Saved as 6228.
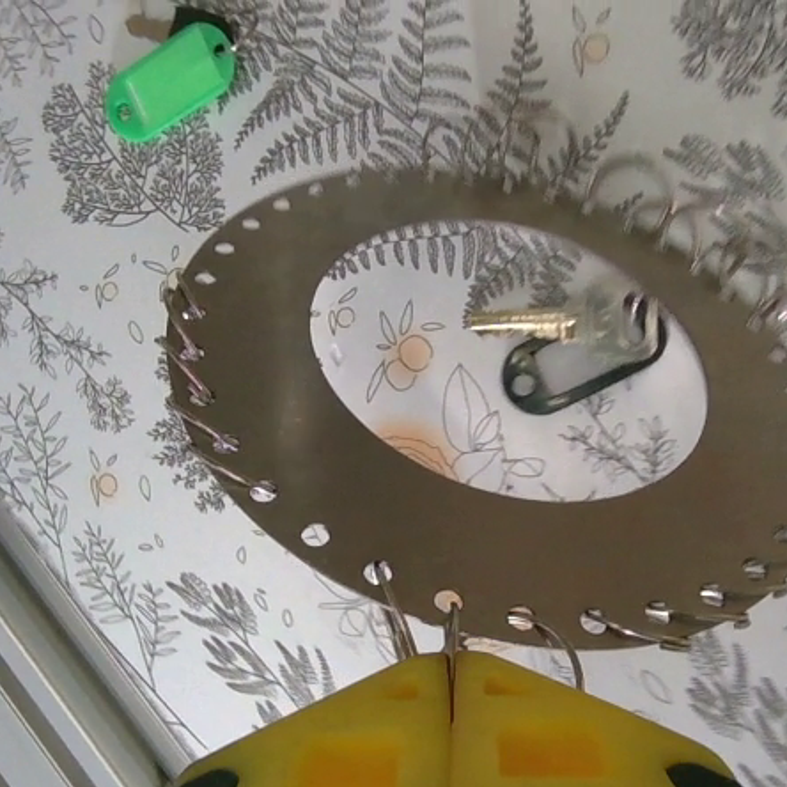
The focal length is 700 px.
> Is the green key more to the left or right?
left
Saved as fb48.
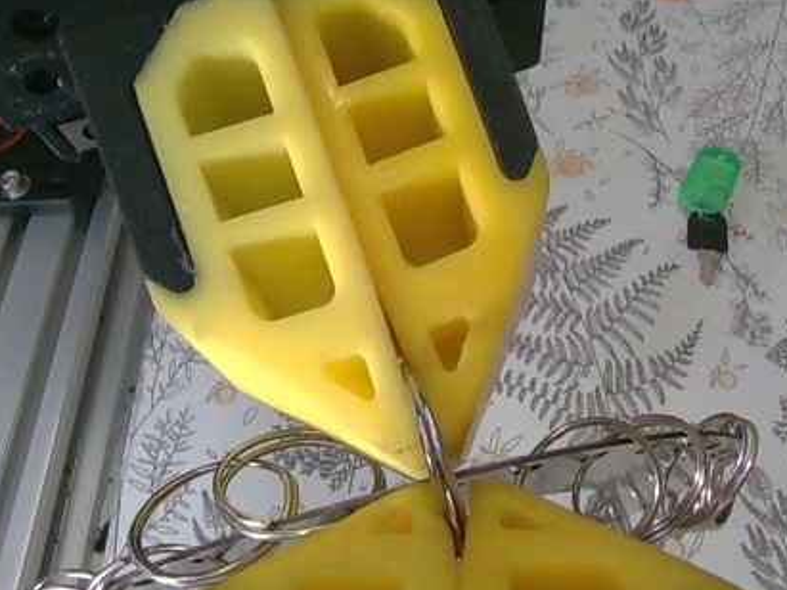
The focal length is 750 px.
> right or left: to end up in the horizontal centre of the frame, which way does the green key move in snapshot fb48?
left
